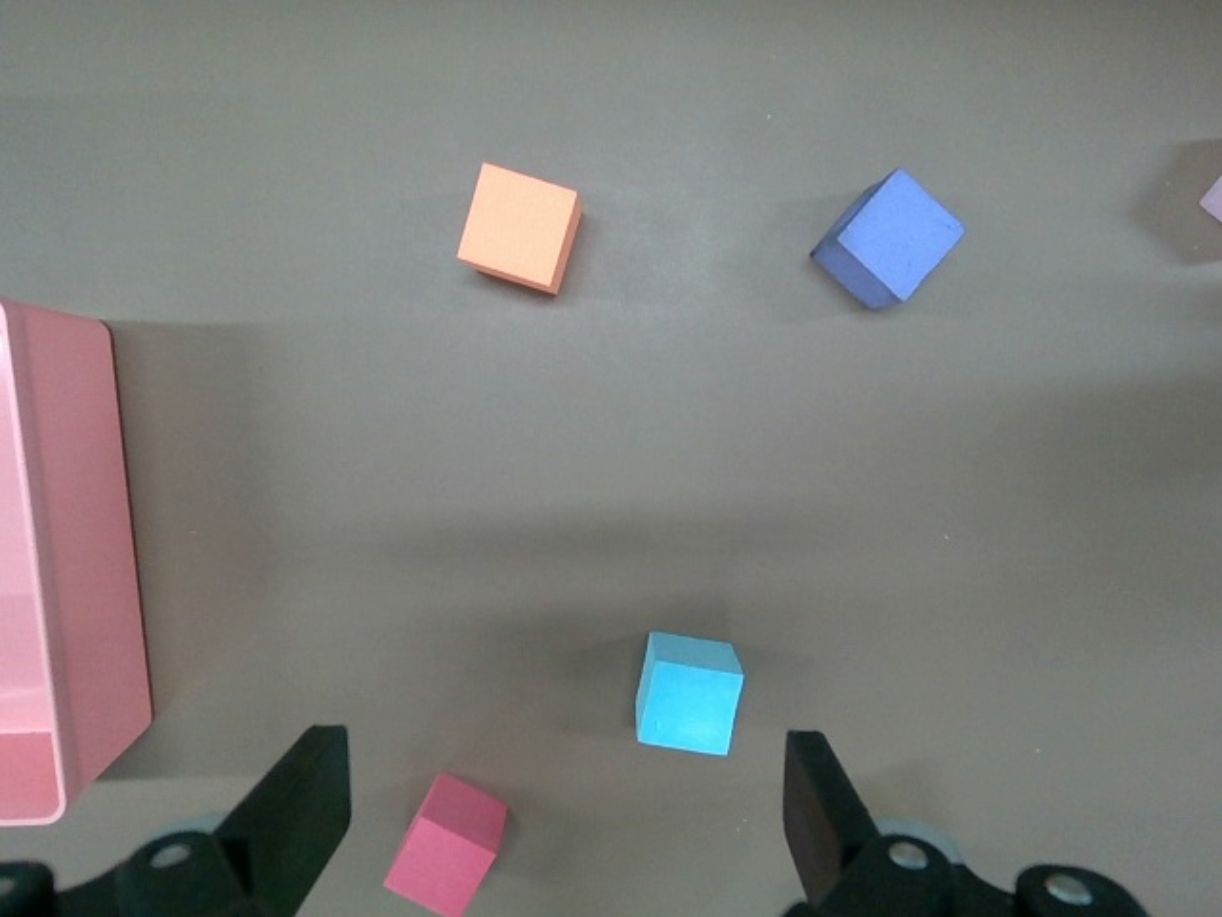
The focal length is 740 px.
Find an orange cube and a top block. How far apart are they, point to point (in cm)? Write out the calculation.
Orange cube: at (524, 218), depth: about 44.2 cm
Top block: at (892, 237), depth: about 45.0 cm
Difference across the image: about 22.4 cm
Depth difference = 45.0 - 44.2 = 0.8 cm
Straight-line distance = sqrt(difference across the image^2 + depth difference^2) = sqrt(22.4^2 + 0.8^2) = 22.4 cm
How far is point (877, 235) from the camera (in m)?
0.450
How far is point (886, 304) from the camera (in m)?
0.481
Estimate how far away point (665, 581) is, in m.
0.538
